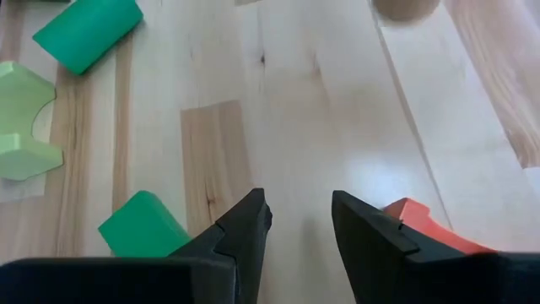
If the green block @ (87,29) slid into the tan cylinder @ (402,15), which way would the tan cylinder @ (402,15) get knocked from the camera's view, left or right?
right

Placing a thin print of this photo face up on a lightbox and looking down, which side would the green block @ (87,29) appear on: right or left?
left

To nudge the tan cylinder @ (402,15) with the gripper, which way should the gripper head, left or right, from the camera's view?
right

